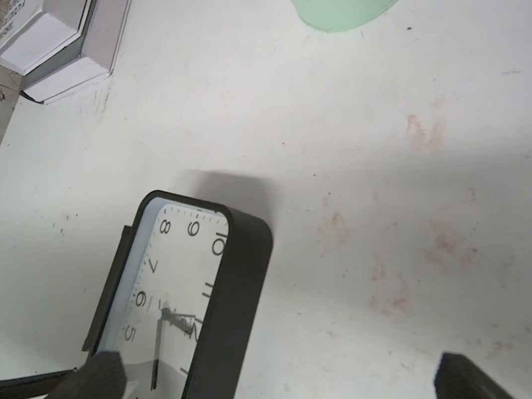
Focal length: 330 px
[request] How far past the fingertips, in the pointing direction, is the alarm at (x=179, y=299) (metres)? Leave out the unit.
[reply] 0.10
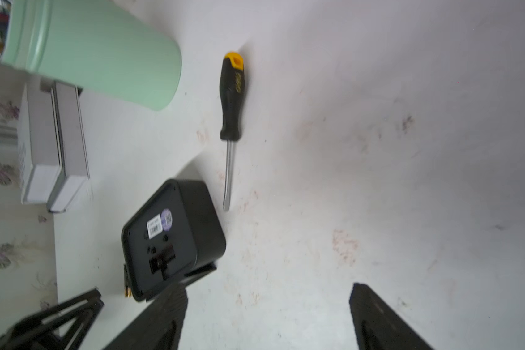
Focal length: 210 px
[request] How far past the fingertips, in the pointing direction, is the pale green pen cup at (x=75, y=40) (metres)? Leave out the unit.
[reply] 0.18
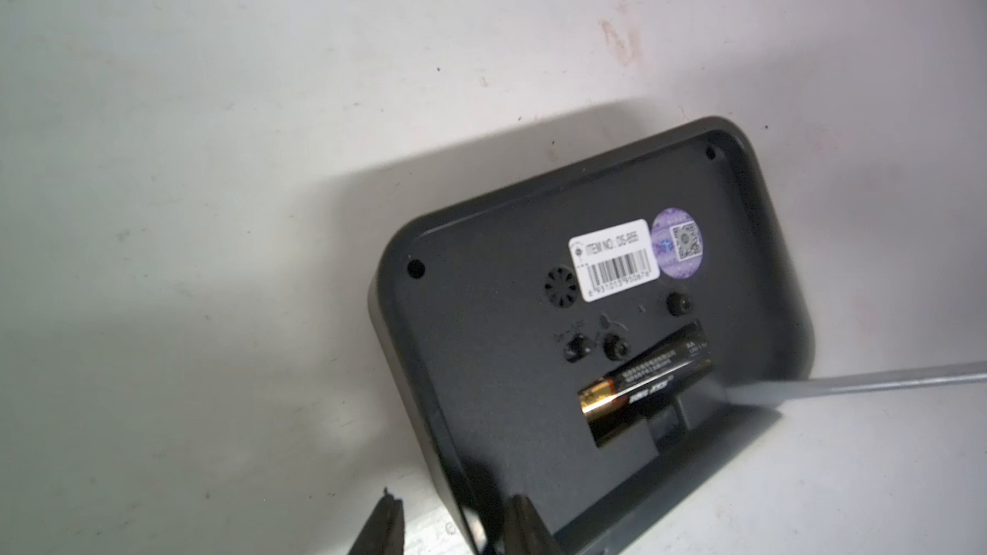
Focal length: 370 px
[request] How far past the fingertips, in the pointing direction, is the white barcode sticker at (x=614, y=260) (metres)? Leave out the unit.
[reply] 0.05
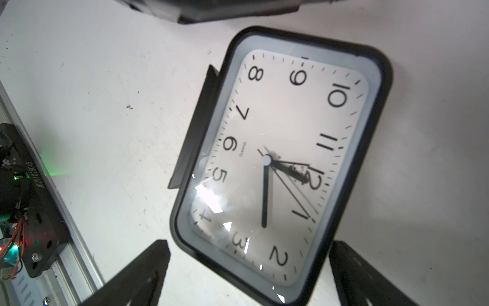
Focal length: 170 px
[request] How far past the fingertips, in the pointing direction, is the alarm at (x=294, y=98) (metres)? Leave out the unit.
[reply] 0.05
